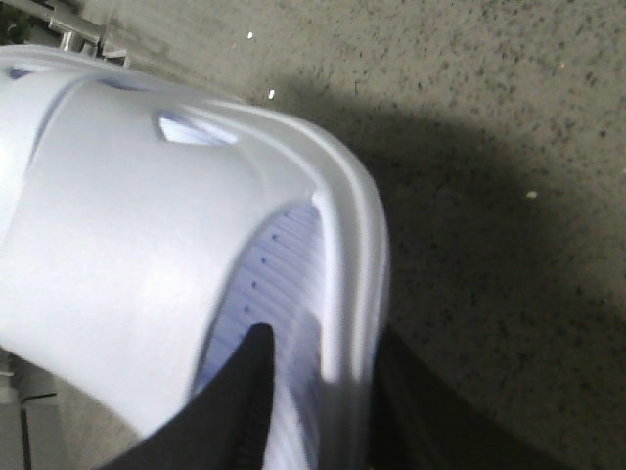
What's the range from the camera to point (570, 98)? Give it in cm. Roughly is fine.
16 cm
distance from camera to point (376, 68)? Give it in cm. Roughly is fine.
24 cm
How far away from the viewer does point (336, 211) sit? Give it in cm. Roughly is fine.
11 cm
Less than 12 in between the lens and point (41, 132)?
yes
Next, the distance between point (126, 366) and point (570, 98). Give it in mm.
156 mm
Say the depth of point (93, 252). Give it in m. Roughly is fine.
0.13 m
